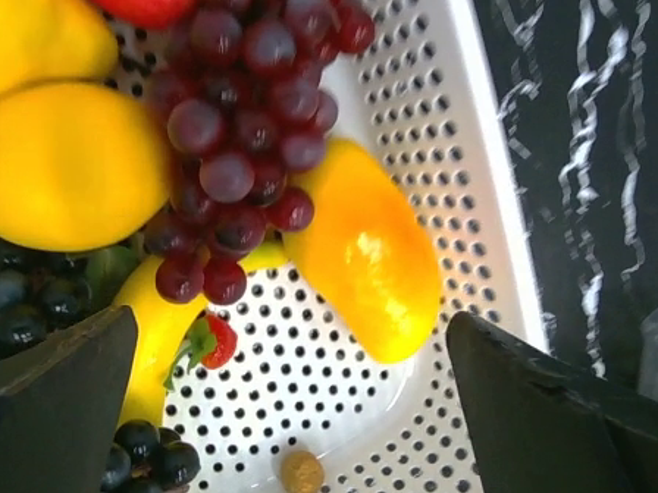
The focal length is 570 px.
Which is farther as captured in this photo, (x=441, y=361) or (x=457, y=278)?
(x=441, y=361)

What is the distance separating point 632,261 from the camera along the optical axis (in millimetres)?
402

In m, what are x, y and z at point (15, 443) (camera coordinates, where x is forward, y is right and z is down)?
(0.084, -0.048, 0.030)

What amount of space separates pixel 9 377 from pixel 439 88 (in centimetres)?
20.8

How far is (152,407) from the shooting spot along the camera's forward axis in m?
0.249

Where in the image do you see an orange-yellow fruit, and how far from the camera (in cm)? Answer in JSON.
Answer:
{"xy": [370, 257], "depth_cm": 26.2}

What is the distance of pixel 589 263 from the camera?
0.388m

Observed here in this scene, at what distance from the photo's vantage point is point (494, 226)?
0.258 meters

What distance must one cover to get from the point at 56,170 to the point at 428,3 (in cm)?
16.0

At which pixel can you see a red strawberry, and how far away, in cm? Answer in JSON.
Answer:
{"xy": [219, 342], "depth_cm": 27.7}

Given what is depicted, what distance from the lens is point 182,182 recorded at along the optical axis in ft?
0.732

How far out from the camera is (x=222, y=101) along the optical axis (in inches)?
8.52

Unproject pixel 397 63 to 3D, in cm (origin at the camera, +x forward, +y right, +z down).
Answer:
(26.5, 3.1, -8.4)

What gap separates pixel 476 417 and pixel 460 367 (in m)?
0.016

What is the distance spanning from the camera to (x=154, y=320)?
0.801 feet

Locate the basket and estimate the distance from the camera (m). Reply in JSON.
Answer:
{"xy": [475, 153], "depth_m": 0.249}

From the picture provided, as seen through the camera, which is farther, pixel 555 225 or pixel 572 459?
pixel 555 225

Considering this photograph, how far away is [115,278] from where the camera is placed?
268 mm

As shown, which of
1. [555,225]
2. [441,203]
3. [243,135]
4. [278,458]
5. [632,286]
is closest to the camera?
[243,135]

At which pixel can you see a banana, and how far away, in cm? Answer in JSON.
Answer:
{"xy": [157, 327], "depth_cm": 24.5}

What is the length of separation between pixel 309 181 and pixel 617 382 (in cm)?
29.3

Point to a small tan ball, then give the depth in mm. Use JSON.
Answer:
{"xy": [300, 473], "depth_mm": 302}
